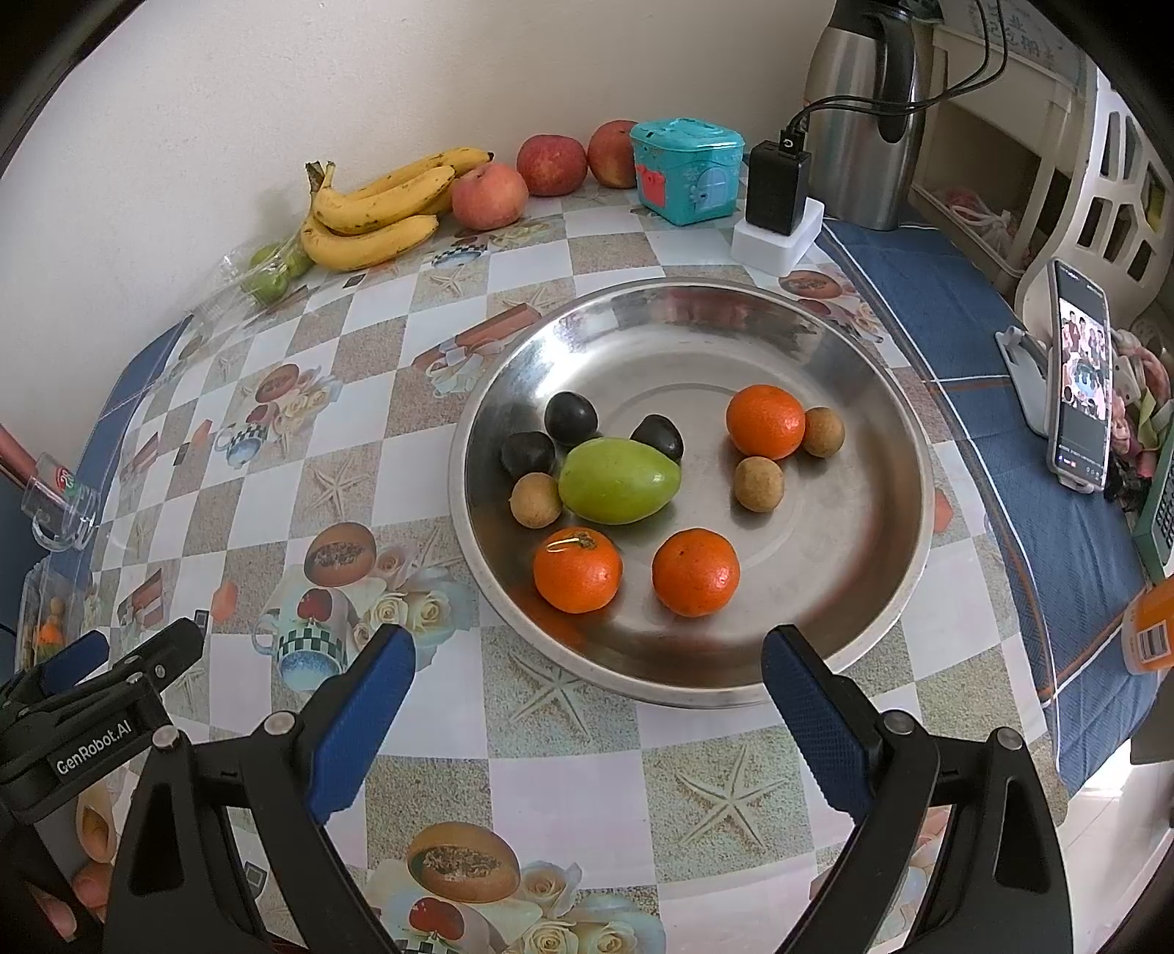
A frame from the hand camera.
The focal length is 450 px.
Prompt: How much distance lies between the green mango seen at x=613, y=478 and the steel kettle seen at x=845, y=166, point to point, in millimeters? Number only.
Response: 420

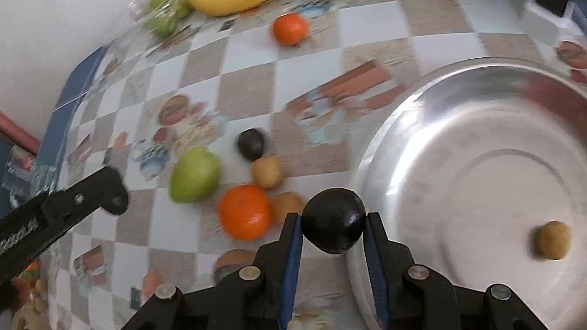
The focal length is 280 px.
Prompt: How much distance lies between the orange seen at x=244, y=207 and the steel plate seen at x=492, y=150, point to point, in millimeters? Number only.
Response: 183

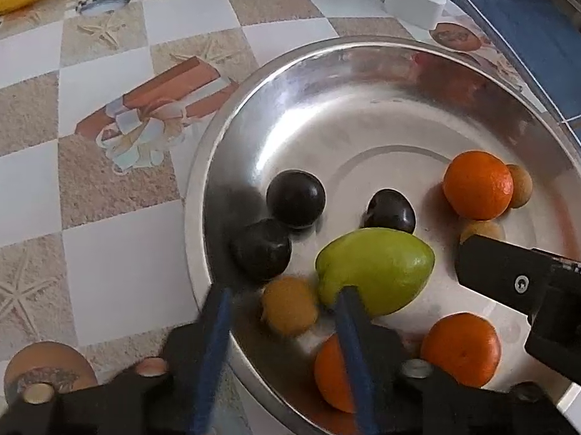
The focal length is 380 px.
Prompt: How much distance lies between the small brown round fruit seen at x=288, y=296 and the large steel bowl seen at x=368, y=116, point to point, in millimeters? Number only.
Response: 127

